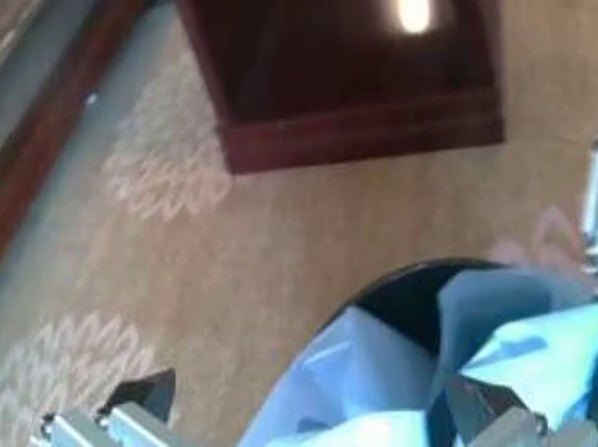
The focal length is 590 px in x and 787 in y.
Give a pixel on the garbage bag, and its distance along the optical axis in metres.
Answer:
[543,360], 0.296 metres

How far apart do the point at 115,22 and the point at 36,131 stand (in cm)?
29.7

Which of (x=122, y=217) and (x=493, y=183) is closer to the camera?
(x=493, y=183)

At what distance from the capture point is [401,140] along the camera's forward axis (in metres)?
0.88

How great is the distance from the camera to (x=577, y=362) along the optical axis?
0.966 ft

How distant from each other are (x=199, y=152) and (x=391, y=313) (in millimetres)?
679

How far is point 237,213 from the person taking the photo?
0.93 m

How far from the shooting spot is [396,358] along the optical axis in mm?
418

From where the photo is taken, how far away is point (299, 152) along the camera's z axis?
930 millimetres

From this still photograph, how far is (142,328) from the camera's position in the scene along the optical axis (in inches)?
33.46

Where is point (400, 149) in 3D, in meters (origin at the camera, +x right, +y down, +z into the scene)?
(0.152, -0.085, 0.883)

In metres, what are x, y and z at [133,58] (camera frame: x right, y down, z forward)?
(-0.390, -0.293, 1.346)

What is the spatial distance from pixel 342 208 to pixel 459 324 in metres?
0.49

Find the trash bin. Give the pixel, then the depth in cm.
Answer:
(419, 283), 42.6 cm

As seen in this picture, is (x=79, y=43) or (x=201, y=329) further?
(x=79, y=43)

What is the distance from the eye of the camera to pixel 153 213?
994 millimetres

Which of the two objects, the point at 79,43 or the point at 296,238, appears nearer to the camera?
the point at 296,238

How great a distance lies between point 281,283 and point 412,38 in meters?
0.34

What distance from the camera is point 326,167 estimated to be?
3.043 ft
